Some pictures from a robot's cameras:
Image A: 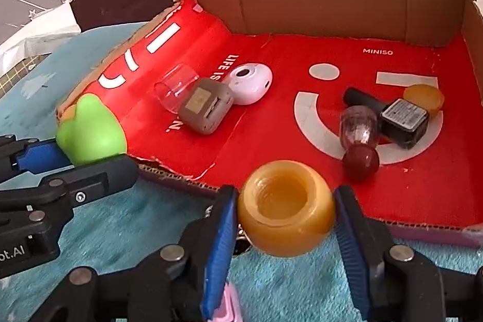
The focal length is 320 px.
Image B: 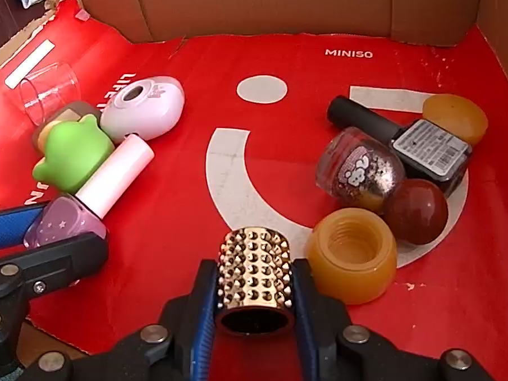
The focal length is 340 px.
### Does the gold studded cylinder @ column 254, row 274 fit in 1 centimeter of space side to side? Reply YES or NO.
NO

